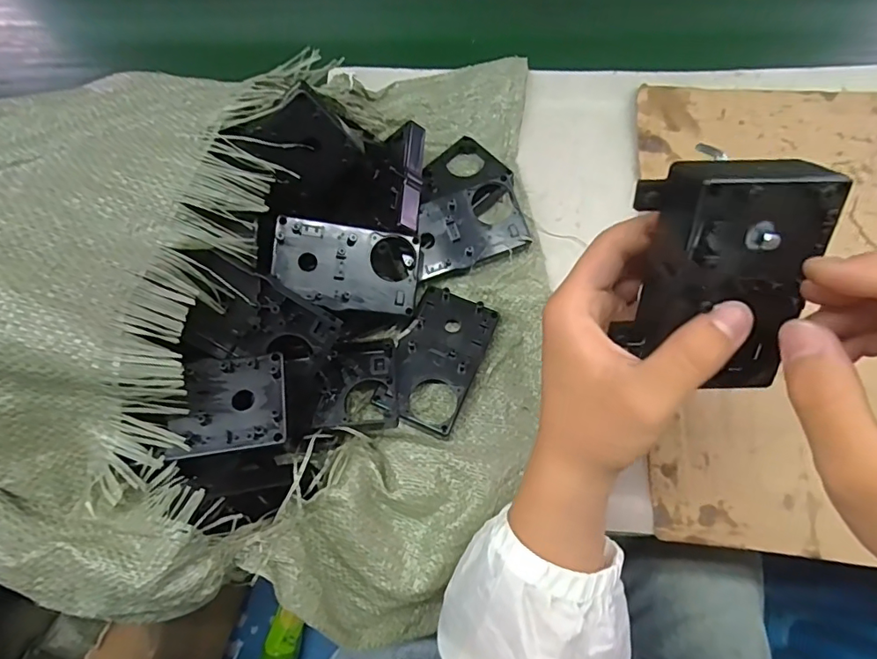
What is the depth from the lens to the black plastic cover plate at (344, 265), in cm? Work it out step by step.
Edges: (271, 257), (417, 280)
Real span across the line of sight ~ 10.2 cm
Span in the image = sqrt((417 - 271)**2 + (280 - 257)**2) = 148 px
Focal length ~ 510 px
Distance from the camera = focal length * real span / span in the image = 510 * 10.2 / 148 = 35.1 cm
